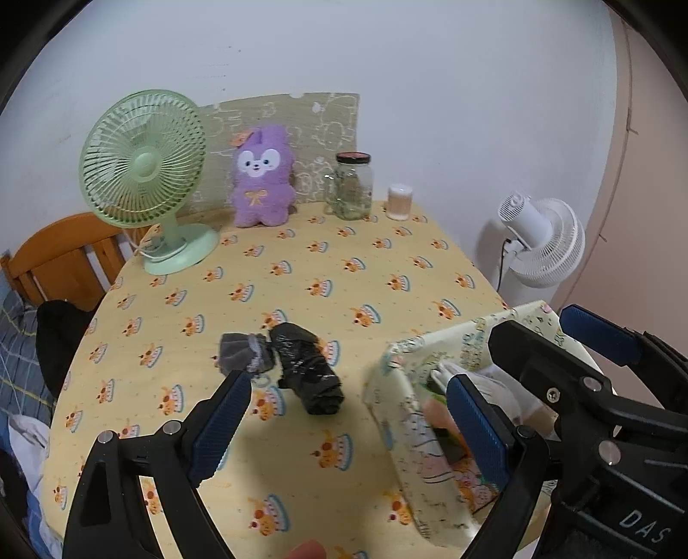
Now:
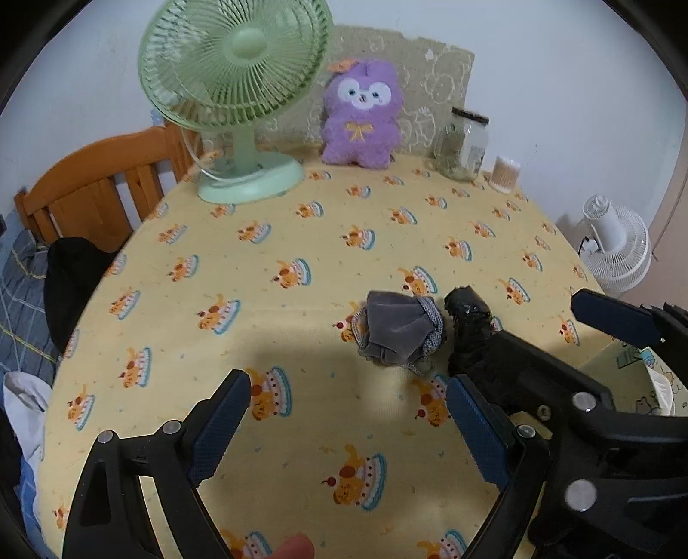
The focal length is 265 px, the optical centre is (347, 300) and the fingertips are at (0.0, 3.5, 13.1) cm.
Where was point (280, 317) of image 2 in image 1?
[182, 354]
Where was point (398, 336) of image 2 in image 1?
[230, 362]
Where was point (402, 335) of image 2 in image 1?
[232, 361]
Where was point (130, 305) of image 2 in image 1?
[101, 354]
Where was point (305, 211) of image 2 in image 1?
[210, 276]
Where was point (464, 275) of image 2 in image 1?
[316, 310]
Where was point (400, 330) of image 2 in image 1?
[230, 358]
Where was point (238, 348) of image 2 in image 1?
[159, 376]
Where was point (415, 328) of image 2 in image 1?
[241, 356]
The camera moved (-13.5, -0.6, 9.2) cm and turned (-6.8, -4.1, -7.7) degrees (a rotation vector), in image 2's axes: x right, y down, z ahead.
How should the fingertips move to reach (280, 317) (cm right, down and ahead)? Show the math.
Match in image 1: (182, 354)
Lens distortion: too large to triangulate
Estimated depth ~ 20.5 cm
Right of the camera = (x - centre x) * depth / focal length = (280 - 347) * 20.5 / 265 = -5.2 cm
Down from the camera = (y - centre y) * depth / focal length = (317 - 300) * 20.5 / 265 = 1.3 cm
From the fingertips = (right, down, depth) - fingertips = (-5.2, 1.3, 20.5) - (0.0, 3.5, 13.1) = (-5.2, -2.2, 7.4) cm
Would closing now pinch that exact spot? no
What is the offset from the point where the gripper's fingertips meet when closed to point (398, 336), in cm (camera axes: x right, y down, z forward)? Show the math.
Match in image 1: (230, 362)
Lens distortion: too large to triangulate
Estimated depth ~ 16.1 cm
Right of the camera = (x - centre x) * depth / focal length = (398 - 347) * 16.1 / 265 = 3.1 cm
Down from the camera = (y - centre y) * depth / focal length = (336 - 300) * 16.1 / 265 = 2.2 cm
From the fingertips = (right, down, depth) - fingertips = (3.1, 2.2, 16.1) - (0.0, 3.5, 13.1) = (3.1, -1.3, 3.0) cm
Would closing now pinch that exact spot? no
